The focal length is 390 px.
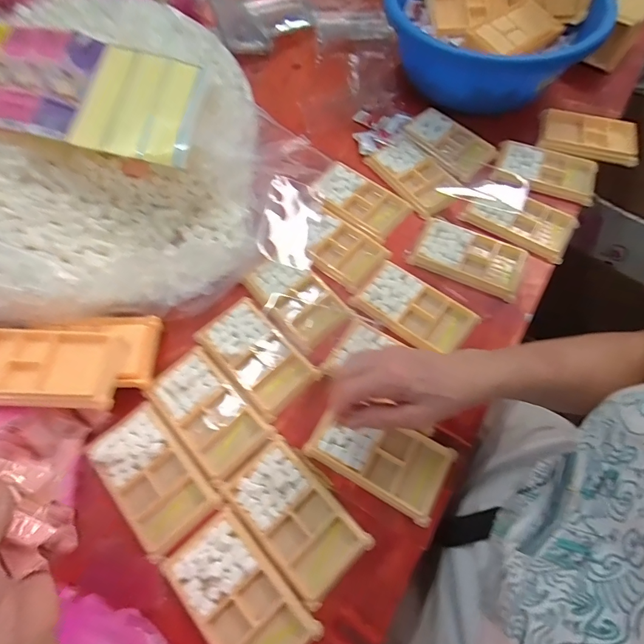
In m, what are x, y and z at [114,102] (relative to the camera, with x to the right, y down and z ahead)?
(-0.259, -0.273, 0.497)

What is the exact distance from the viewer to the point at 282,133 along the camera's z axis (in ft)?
1.875

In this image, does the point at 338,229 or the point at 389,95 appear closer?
the point at 338,229

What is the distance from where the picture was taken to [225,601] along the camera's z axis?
35.0cm

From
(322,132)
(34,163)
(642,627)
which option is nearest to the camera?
(642,627)

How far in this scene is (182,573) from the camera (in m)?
0.359

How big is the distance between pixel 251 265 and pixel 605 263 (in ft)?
2.253

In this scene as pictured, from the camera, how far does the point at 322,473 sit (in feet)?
1.322

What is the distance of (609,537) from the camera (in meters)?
0.226

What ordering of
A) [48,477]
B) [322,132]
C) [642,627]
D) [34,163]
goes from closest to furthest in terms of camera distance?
1. [642,627]
2. [48,477]
3. [34,163]
4. [322,132]

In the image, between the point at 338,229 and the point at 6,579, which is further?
the point at 338,229

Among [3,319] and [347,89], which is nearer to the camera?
[3,319]

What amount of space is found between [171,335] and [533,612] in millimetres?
423

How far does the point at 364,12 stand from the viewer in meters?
0.761

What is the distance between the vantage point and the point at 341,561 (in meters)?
0.365

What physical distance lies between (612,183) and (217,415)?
994 mm

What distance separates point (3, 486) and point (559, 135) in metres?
0.811

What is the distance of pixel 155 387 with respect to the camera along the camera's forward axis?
438mm

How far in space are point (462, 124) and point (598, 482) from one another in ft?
1.774

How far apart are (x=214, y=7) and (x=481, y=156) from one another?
56.0 cm

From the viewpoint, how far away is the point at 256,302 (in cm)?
49.6

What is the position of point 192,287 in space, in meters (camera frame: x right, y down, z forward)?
(-0.157, -0.042, 0.479)

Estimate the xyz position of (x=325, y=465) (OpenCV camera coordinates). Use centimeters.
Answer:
(0.4, 15.0, 40.7)
